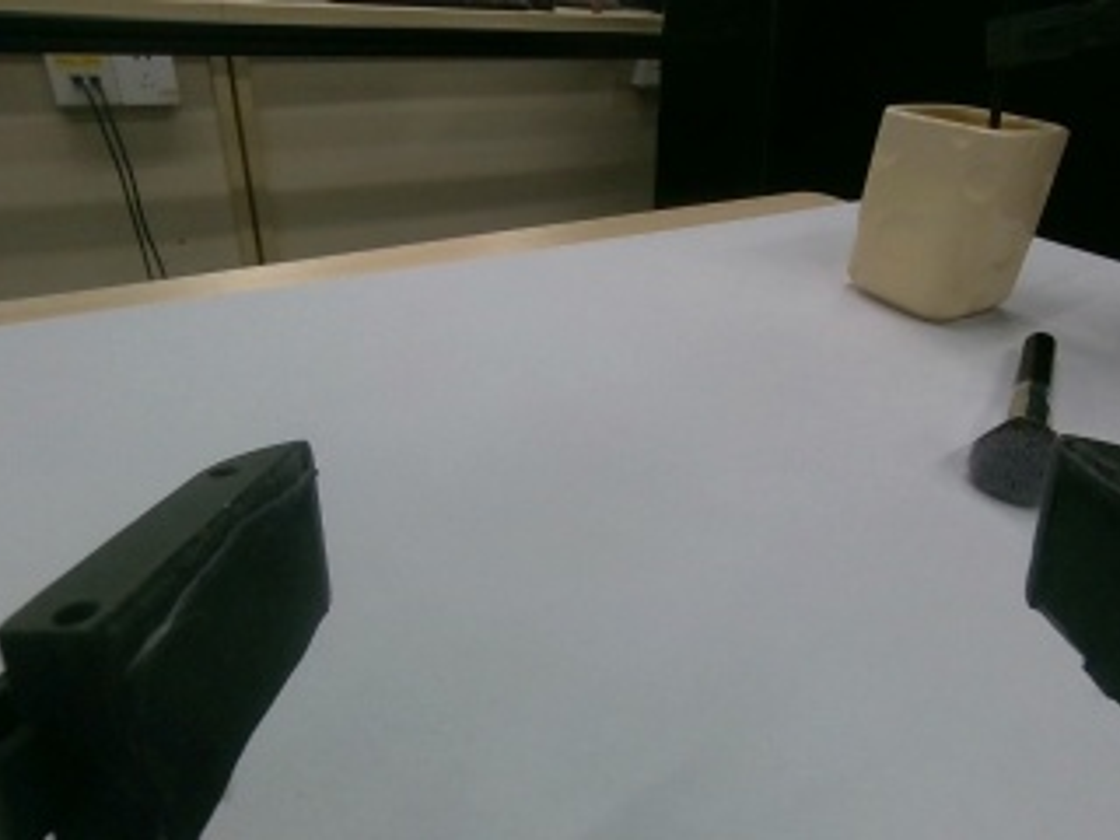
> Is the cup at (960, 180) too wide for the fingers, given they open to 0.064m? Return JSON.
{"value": true}
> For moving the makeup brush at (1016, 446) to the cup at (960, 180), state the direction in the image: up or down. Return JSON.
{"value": "up"}
